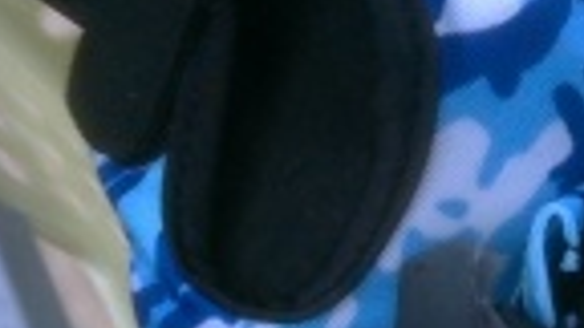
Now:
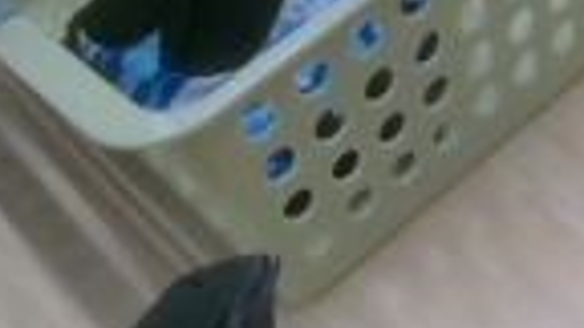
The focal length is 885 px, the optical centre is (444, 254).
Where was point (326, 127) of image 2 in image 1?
out of view
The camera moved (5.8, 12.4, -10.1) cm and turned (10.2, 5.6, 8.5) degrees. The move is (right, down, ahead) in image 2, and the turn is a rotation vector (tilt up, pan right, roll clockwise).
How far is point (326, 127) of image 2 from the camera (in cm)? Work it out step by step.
Same point in image 1: out of view, so can't triangulate
Estimated depth ≈ 20.8 cm
